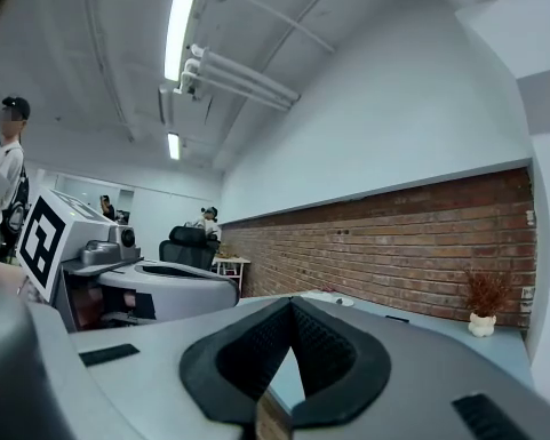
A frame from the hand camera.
**Question:** Could you estimate how far pixel (174, 224) is from the camera? Use m. Round it.
**Answer:** 4.3

**Question:** What's the distance from my viewpoint to pixel (361, 86)? Use m. Round it.
**Answer:** 1.0

**Question:** Determine whether pixel (233, 200) is located at a distance greater than 7.2 metres from the camera.
**Answer:** no

**Question:** Which is further off, pixel (408, 97) or pixel (170, 136)?
**Answer:** pixel (170, 136)

**Question:** between pixel (396, 242) and pixel (294, 273) which is further from camera
**Answer:** pixel (294, 273)

